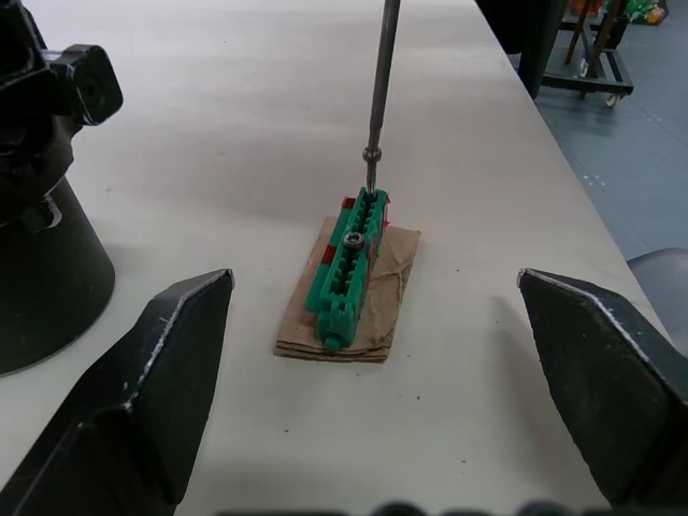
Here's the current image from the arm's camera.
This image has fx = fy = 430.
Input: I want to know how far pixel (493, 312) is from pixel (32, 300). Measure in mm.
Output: Around 109 mm, point to point.
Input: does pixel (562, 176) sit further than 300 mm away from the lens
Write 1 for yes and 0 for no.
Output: 0
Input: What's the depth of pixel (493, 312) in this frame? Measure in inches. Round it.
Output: Around 4 in.
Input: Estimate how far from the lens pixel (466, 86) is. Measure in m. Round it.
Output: I'd estimate 0.21 m.
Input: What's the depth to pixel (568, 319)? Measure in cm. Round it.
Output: I'd estimate 8 cm.
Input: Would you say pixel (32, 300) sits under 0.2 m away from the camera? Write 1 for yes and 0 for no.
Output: 1
